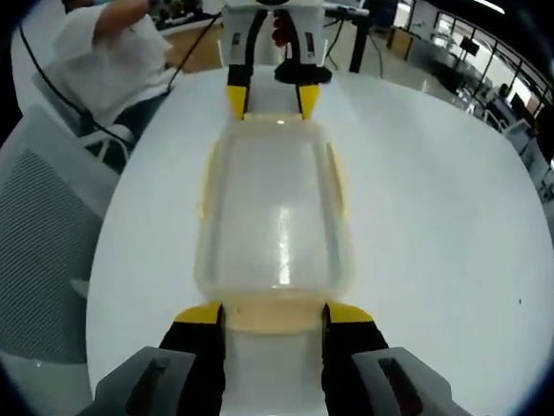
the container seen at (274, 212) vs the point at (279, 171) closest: the container seen at (274, 212)
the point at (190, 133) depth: 0.230 m
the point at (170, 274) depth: 0.147 m
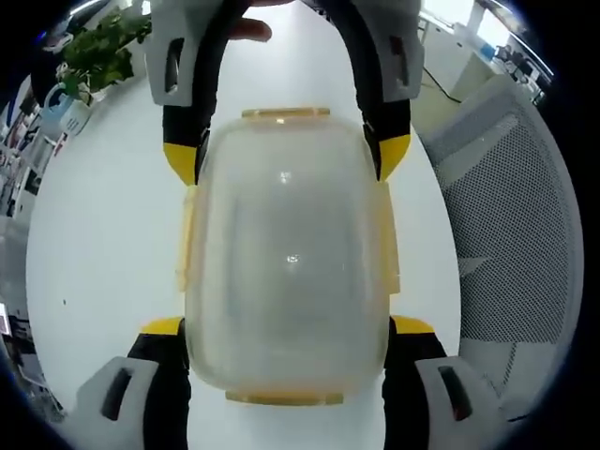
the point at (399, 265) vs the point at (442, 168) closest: the point at (399, 265)
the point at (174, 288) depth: 0.162 m
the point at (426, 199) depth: 0.183 m
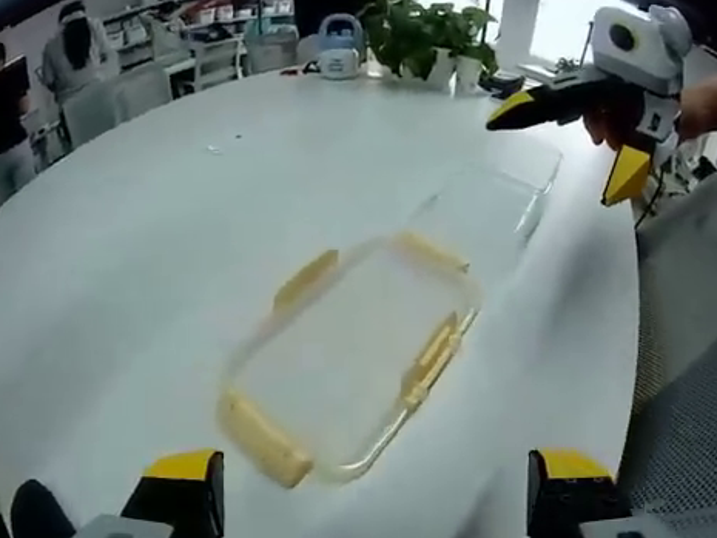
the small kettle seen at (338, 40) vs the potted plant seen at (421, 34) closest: the potted plant
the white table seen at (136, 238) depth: 0.298 m
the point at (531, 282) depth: 0.250 m
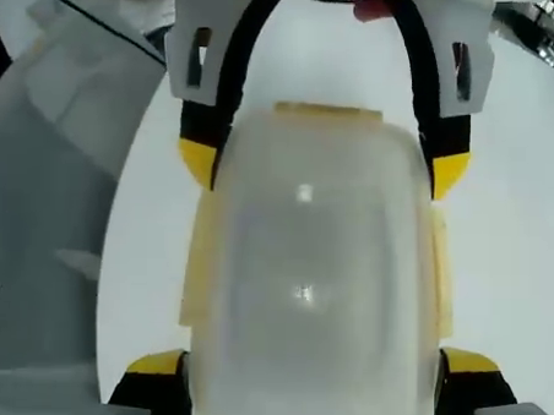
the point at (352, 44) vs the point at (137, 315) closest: the point at (137, 315)
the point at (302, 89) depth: 0.250 m
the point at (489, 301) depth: 0.149 m
